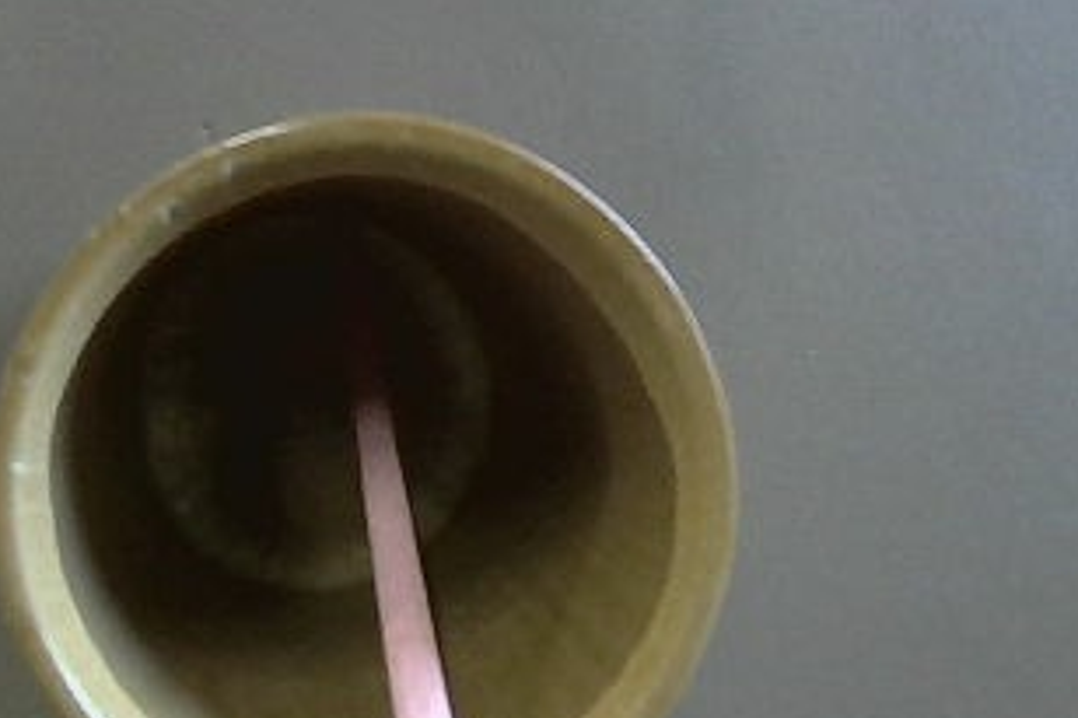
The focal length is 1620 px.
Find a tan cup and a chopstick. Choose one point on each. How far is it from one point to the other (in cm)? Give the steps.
Tan cup: at (22, 502), depth ≈ 17.3 cm
Chopstick: at (414, 684), depth ≈ 18.5 cm
Gap across the image ≈ 4.8 cm
Depth gap = 18.5 - 17.3 = 1.2 cm
Distance = √(gap across the image² + depth gap²) = √(4.8² + 1.2²) = 4.9 cm
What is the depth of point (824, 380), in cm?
31.2
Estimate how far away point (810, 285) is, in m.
0.31
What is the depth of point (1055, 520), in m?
0.32
